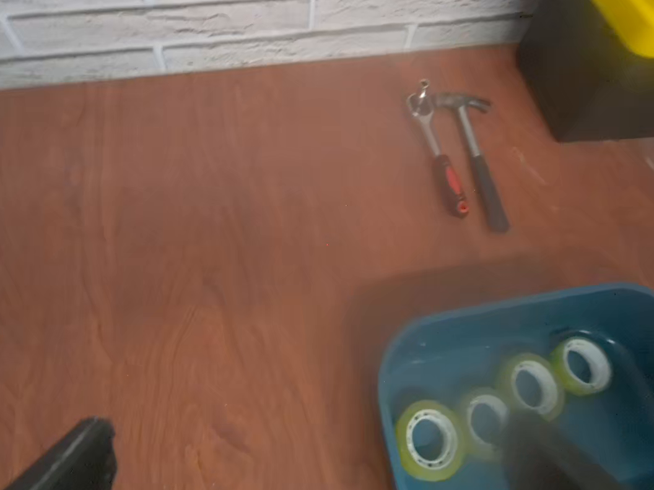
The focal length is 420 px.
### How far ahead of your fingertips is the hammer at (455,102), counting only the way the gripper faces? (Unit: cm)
40.9 cm

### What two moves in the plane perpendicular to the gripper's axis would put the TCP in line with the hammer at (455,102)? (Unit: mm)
163 mm to the right, then 45 mm down

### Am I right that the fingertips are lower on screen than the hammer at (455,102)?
yes

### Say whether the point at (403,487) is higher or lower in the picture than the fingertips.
lower

